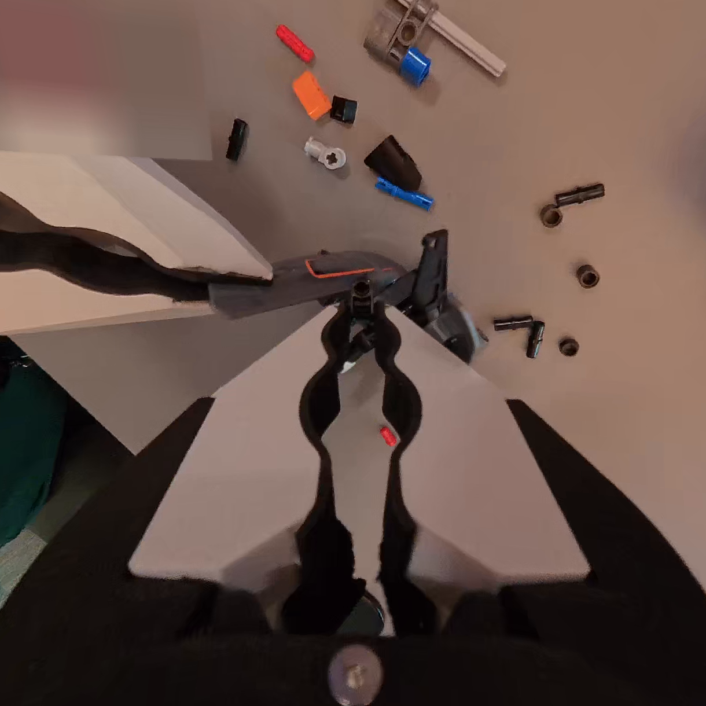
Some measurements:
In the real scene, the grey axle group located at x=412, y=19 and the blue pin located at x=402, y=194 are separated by 5.7 centimetres, point to point.
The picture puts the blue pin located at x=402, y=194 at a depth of 18.6 centimetres.
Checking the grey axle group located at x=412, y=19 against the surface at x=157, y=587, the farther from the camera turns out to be the grey axle group located at x=412, y=19.
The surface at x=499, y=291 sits 19.9 centimetres from the camera.
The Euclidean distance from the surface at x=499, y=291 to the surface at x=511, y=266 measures 1.2 centimetres.
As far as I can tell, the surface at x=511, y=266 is 19.3 centimetres from the camera.
